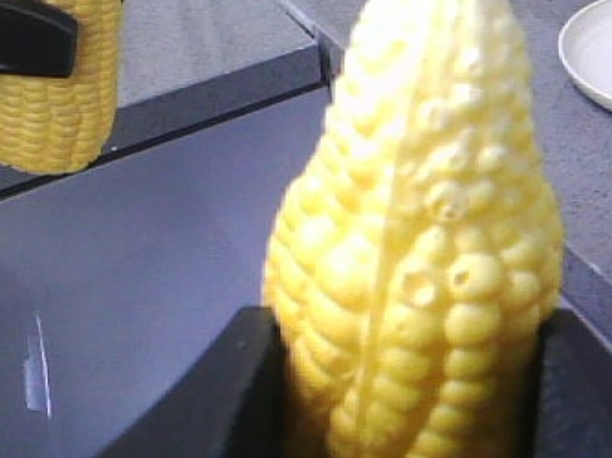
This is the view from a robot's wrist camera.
the surface at [497, 0] camera range ... 10.1 cm.
range to the surface at [451, 413] ... 10.6 cm.
depth reading for the surface at [308, 178] ... 11.3 cm.
the surface at [376, 138] depth ... 10.2 cm.
depth to the surface at [239, 114] ... 84.8 cm.
Euclidean the surface at [316, 436]–the surface at [308, 178] ... 3.1 cm.
